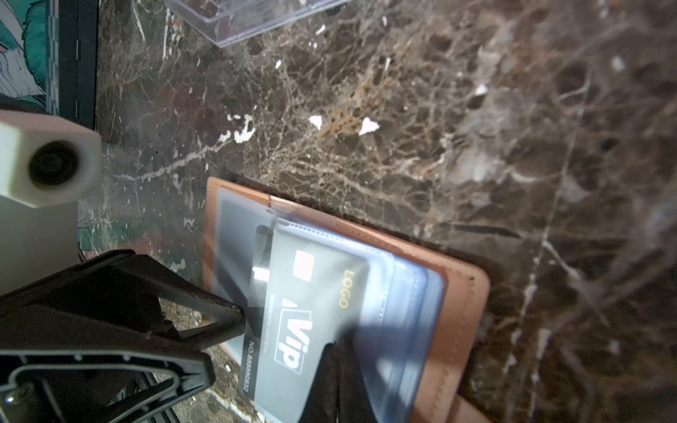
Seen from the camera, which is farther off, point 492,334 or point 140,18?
point 140,18

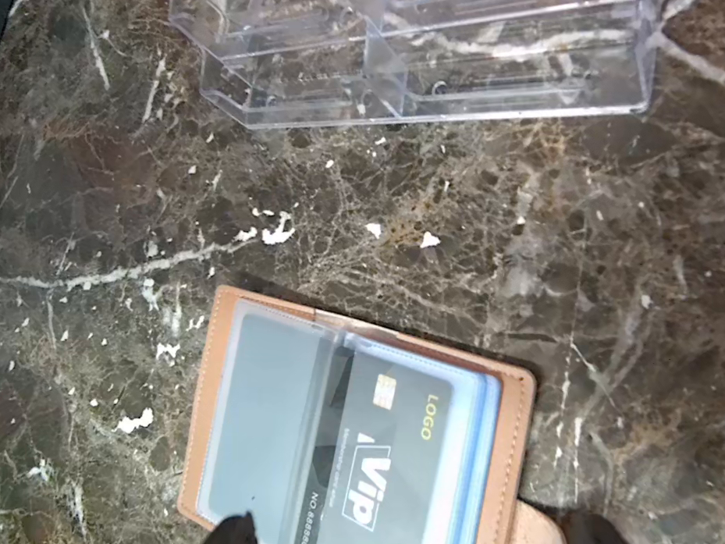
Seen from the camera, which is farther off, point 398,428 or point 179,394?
point 179,394

